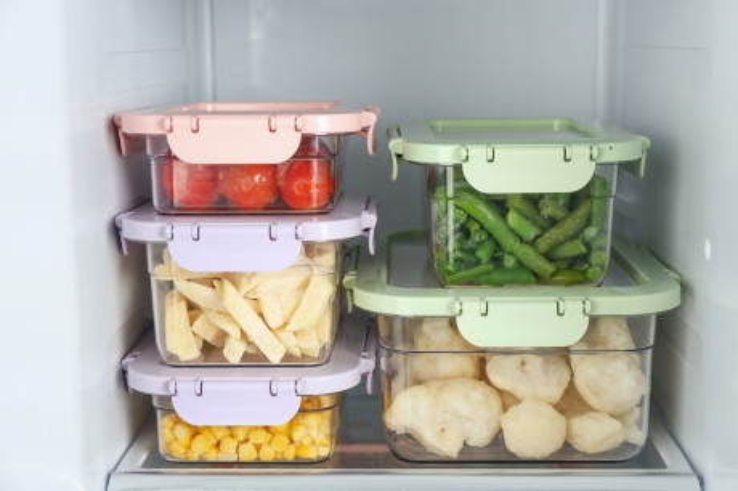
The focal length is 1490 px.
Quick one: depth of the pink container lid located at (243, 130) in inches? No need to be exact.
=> 33
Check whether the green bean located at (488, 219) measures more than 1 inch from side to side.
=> no
